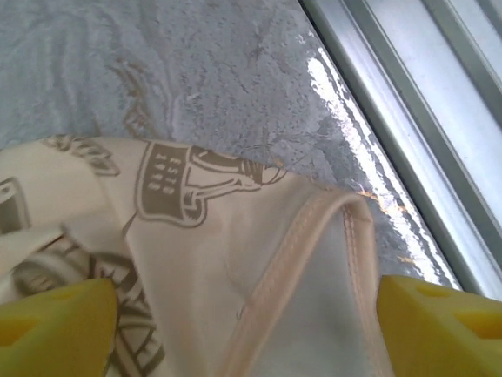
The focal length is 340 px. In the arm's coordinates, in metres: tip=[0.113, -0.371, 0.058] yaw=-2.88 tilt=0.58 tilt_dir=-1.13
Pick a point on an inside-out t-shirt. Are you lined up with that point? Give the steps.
Inside-out t-shirt: pixel (210, 238)
Spot straight below the gripper: (256, 271)
Error right in the image ≈ -0.018 m
Error up in the image ≈ 0.013 m
Image right, in the arm's axes = (cos(yaw), sin(yaw)) = (cos(-2.88), sin(-2.88)) = (-0.966, -0.259)
Image up, in the arm's axes = (-sin(yaw), cos(yaw)) = (0.259, -0.966)
Move = error right × image right + error up × image up = -0.018 × (-0.966, -0.259) + 0.013 × (0.259, -0.966) = (0.021, -0.008) m
Target = tip + move = (0.113, -0.371) + (0.021, -0.008) = (0.134, -0.379) m
Length of the move = √(0.021² + (-0.008)²) = 0.022 m
Lined up (within 0.02 m)? 0.022 ≥ 0.02, so no
